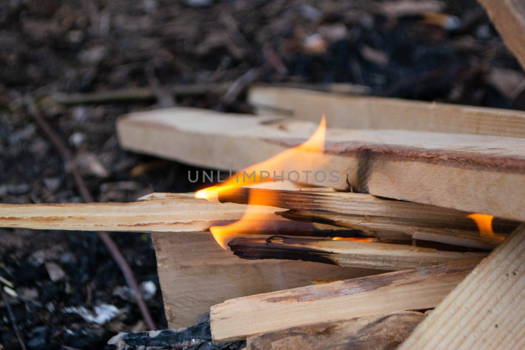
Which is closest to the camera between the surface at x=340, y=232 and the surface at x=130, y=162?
The surface at x=340, y=232.
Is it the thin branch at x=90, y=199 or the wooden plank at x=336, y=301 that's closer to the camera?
The wooden plank.
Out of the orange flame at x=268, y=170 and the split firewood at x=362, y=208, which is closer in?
The split firewood.
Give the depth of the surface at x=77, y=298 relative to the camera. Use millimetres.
421 mm.
